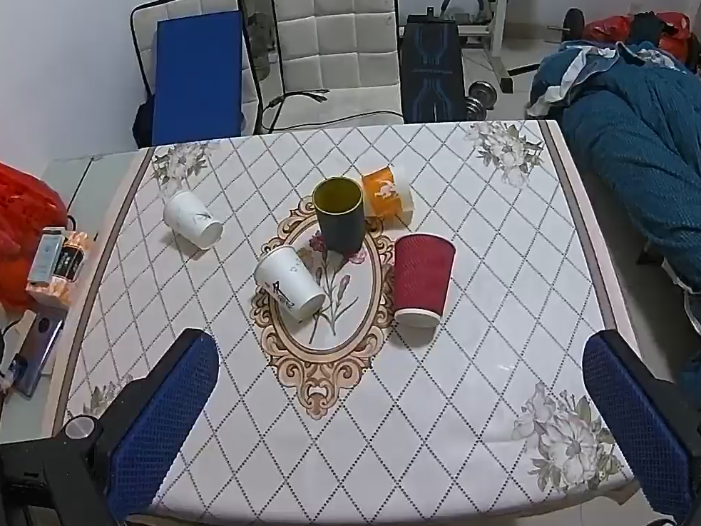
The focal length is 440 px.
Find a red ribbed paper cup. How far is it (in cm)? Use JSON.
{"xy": [421, 280], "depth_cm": 55.8}
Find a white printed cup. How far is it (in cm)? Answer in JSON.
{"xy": [289, 282], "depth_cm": 56.7}
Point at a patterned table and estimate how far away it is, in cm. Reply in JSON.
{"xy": [475, 436], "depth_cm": 48.4}
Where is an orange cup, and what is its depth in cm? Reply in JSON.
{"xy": [387, 191], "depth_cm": 66.2}
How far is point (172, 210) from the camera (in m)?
0.648
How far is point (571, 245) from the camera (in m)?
0.672
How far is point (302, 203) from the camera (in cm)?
73.4
